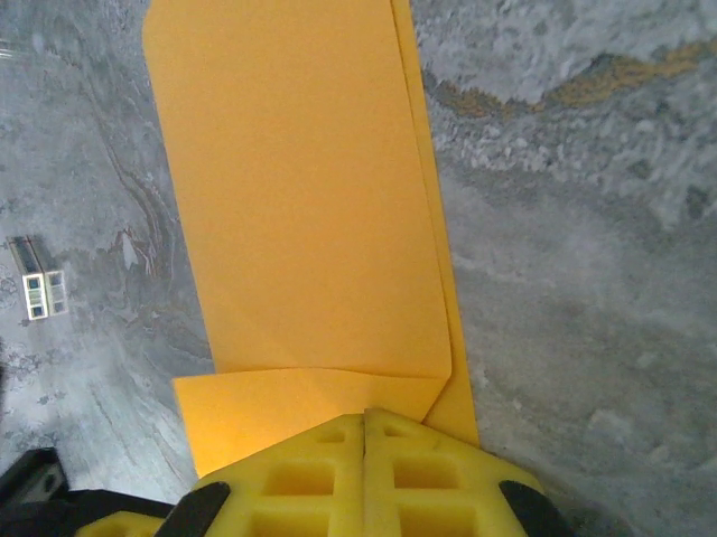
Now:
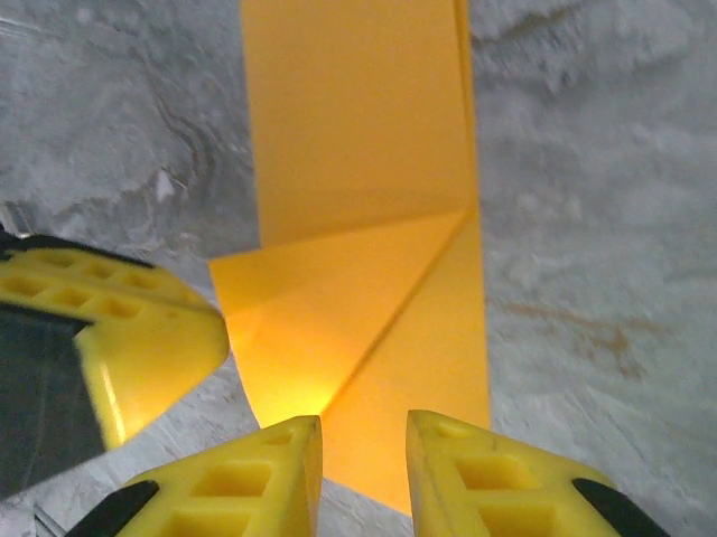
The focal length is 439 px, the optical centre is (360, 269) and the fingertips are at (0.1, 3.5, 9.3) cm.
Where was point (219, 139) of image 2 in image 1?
[168, 206]
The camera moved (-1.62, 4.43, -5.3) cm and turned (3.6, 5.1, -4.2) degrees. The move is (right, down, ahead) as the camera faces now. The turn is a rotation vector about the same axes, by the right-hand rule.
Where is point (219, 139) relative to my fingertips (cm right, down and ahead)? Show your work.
Same point in image 1: (168, 206)
Lens distortion: small
Without the rotation = (168, 206) rotated by (-3.6, -5.1, 4.2) degrees = (126, 216)
Disparity in x = 126 - 219 = -93 px
Pixels from centre = 126 - 360 = -234 px
Depth = (focal length * move right - pixels from centre * move ahead) / disparity = (439 * (-1.62) - (-234) * (-5.3)) / (-93) = (-711.18 - 1240.2) / (-93) = -1951.38 / (-93) = 21.0 cm
Right of the camera = (x - centre x) * depth / focal length = (219 - 360) * 21.0 / 439 = -6.7 cm
Down from the camera = (y - centre y) * depth / focal length = (139 - 269) * 21.0 / 439 = -6.2 cm
Offset = (right, down, depth) - fingertips = (-6.7, -6.2, 21.0) - (0.1, 3.5, 9.3) = (-6.8, -9.7, 11.7) cm
Would closing now pinch that exact spot? no
